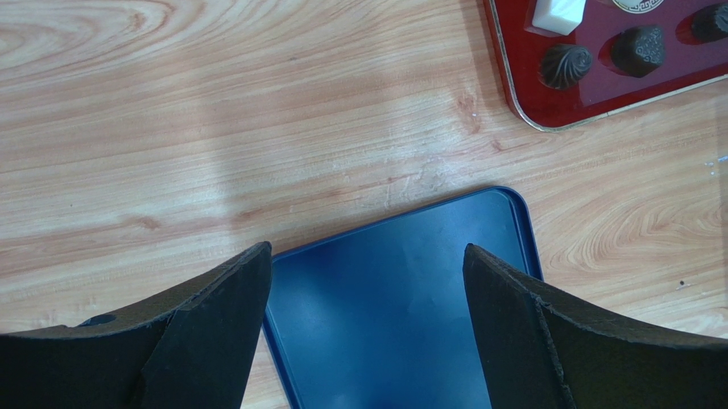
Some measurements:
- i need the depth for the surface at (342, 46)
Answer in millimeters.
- 224 millimeters
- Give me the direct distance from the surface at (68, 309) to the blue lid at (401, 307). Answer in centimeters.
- 20.4 centimeters
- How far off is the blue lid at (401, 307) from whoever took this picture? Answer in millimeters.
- 251 millimeters
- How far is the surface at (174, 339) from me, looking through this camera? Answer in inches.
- 2.9 inches
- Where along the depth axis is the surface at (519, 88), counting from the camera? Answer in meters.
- 0.243 meters
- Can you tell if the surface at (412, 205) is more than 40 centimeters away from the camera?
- no
